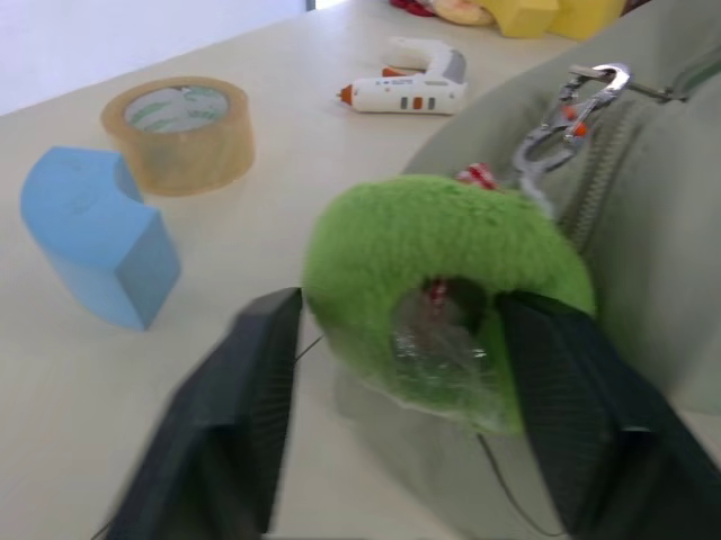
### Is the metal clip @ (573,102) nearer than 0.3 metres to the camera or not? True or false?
True.

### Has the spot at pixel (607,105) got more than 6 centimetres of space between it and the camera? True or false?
True.

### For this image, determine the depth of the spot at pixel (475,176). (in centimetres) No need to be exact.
11 centimetres.

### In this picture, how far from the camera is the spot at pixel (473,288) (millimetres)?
100 millimetres.

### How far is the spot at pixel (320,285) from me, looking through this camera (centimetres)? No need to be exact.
10 centimetres.

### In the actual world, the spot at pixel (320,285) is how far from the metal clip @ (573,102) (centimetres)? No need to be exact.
9 centimetres.

